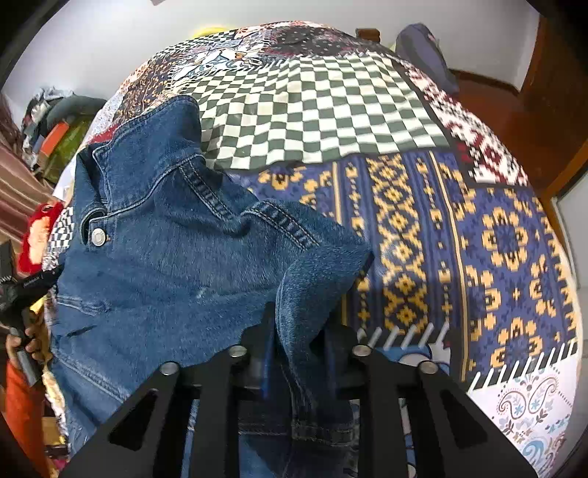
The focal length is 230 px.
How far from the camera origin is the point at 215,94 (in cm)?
20.4

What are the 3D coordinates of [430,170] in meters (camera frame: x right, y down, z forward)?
(0.091, -0.053, 0.128)

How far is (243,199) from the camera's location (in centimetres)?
14.4

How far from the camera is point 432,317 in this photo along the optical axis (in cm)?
10.2

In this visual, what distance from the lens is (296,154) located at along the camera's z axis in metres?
0.164

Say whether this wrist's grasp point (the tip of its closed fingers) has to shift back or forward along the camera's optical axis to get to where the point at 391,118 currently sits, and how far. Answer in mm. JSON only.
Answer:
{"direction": "forward", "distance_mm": 28}

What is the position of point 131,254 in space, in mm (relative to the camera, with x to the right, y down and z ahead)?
(-130, 4, 142)

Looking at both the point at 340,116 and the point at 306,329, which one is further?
the point at 340,116

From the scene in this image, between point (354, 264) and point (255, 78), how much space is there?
0.843 feet

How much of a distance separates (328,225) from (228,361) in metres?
0.088

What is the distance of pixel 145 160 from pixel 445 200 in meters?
0.217

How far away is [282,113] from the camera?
7.35 inches

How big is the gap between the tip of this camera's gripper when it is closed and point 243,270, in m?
0.041

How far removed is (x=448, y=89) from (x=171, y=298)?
0.328 m

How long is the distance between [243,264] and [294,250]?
32 mm

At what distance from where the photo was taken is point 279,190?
152 mm

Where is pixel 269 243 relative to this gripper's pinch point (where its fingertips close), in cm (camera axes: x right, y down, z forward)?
(-1.7, -4.0, 0.2)

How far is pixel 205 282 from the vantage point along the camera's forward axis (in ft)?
0.431

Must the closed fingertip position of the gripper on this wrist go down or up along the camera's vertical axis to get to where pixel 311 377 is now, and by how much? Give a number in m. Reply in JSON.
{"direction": "down", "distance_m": 0.021}

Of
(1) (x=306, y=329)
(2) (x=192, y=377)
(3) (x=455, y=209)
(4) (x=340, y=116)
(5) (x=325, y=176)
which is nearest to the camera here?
(2) (x=192, y=377)

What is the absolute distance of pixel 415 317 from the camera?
0.105 m

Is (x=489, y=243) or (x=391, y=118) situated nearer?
(x=489, y=243)

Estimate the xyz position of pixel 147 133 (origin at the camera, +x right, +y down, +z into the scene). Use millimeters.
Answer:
(-122, -95, 137)

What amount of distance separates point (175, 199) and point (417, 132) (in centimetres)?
18.8

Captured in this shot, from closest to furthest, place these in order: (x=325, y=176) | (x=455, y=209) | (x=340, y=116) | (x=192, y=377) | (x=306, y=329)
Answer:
(x=192, y=377), (x=306, y=329), (x=455, y=209), (x=325, y=176), (x=340, y=116)

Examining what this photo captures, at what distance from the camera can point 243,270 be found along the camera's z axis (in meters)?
0.130

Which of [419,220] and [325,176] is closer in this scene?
[419,220]
